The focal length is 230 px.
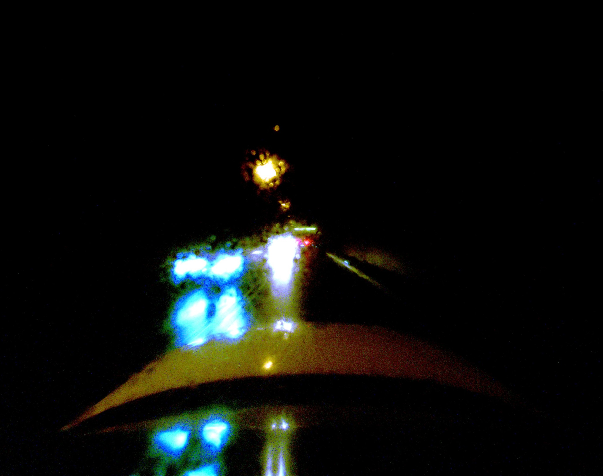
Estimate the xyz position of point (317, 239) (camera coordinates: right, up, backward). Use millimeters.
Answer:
(3911, -1006, -77141)

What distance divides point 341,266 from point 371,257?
1676 mm

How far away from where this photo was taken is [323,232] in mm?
77108

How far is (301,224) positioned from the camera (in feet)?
253

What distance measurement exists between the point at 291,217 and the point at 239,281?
67.5m

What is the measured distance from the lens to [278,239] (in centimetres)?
3538

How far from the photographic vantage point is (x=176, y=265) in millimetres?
11538

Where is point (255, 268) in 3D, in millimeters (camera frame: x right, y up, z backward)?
(-2247, -1418, -10172)

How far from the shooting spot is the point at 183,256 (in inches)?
486

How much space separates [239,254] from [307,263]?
6757 centimetres

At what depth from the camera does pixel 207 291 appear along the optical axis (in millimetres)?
9323

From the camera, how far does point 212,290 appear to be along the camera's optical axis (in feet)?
31.1

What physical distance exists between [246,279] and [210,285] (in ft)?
4.85

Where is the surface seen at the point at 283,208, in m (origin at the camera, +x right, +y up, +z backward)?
(-2.38, 3.06, -24.43)

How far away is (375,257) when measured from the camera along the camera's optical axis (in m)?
11.2

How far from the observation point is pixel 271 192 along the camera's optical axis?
1741cm
